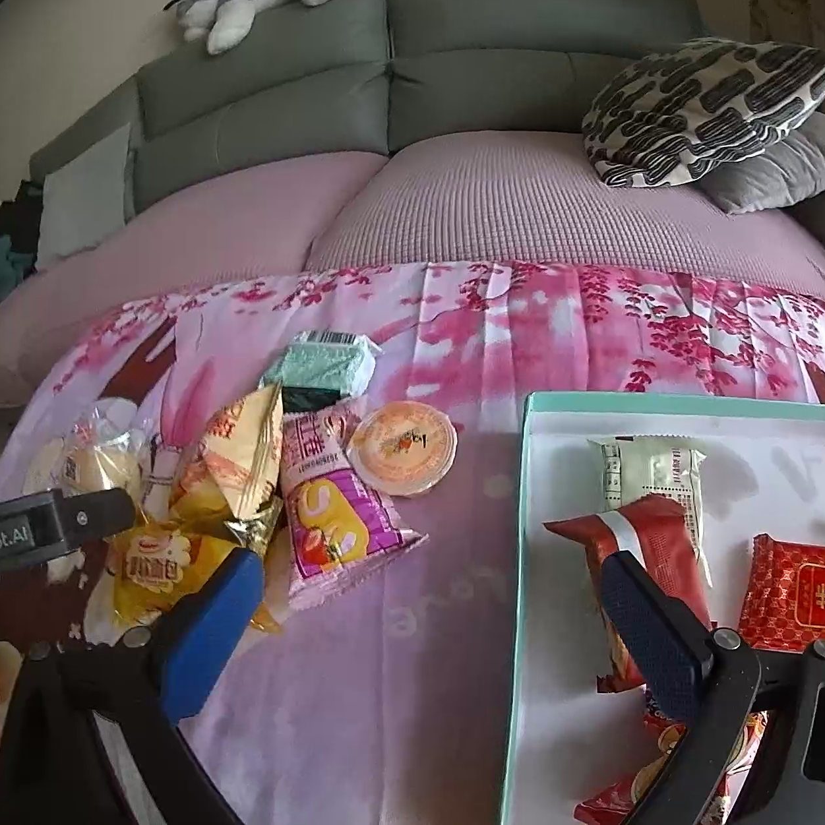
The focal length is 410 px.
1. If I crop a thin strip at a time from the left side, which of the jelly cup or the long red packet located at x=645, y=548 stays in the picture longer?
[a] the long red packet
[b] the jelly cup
[a] the long red packet
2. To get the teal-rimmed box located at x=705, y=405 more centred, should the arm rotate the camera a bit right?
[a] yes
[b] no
[a] yes
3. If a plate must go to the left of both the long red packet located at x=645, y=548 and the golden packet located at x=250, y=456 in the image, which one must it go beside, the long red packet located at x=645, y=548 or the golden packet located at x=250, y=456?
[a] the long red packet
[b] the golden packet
[b] the golden packet
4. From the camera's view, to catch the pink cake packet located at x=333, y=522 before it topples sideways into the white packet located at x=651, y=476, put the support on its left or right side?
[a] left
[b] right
[b] right
